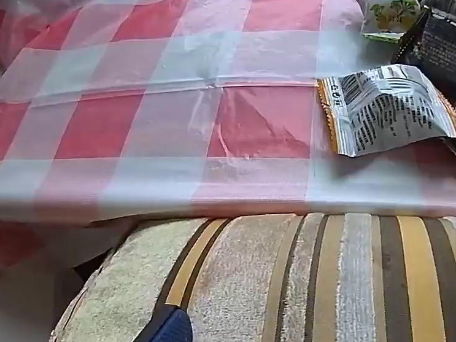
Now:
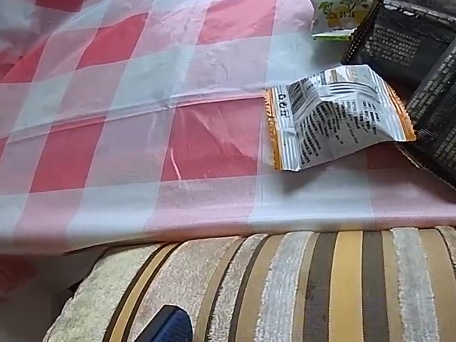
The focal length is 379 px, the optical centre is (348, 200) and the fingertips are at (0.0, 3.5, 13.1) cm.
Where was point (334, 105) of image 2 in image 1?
[393, 98]
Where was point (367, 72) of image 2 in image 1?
[418, 73]
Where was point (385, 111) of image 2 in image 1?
[438, 109]
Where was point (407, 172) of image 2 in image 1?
[452, 169]
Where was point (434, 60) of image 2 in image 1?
out of view
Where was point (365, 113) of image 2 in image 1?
[422, 108]
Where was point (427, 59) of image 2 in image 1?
out of view
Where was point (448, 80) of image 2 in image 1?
out of view
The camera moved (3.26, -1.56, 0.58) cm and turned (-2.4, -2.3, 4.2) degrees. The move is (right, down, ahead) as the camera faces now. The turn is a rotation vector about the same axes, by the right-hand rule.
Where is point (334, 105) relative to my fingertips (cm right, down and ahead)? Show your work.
Match in image 1: (393, 98)
Lens distortion: small
Corrected for the turn = (393, 98) rotated by (2.4, 2.3, -4.2) degrees = (401, 77)
Shift in x = 401 - 334 = 67 px
Pixels from centre = 401 - 348 = 53 px
Depth = (focal length × move right - pixels from centre × move ahead) / shift = (379 × 3.26 - 53 × 0.58) / 67 = (1235.54 - 30.74) / 67 = 1204.8 / 67 = 18.0 cm
Right of the camera = (x - centre x) × depth / focal length = (334 - 348) × 18.0 / 379 = -0.7 cm
Down from the camera = (y - centre y) × depth / focal length = (105 - 200) × 18.0 / 379 = -4.5 cm
From the fingertips = (right, down, depth) - fingertips = (-0.7, -4.5, 18.0) - (0.0, 3.5, 13.1) = (-0.7, -8.0, 4.9) cm
Would the fingertips close on that exact spot? no
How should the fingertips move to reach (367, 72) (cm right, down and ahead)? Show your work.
Match in image 1: (418, 73)
Lens distortion: small
Corrected for the turn = (418, 73) rotated by (2.4, 2.3, -4.2) degrees = (425, 49)
Shift in x = 425 - 367 = 58 px
Pixels from centre = 425 - 348 = 77 px
Depth = (focal length × move right - pixels from centre × move ahead) / shift = (379 × 3.26 - 77 × 0.58) / 58 = (1235.54 - 44.66) / 58 = 1190.88 / 58 = 20.5 cm
Right of the camera ≈ 1.1 cm
Down from the camera ≈ -7.2 cm
From the fingertips = (right, down, depth) - fingertips = (1.1, -7.2, 20.5) - (0.0, 3.5, 13.1) = (1.1, -10.7, 7.4) cm
Would the fingertips close on that exact spot? no
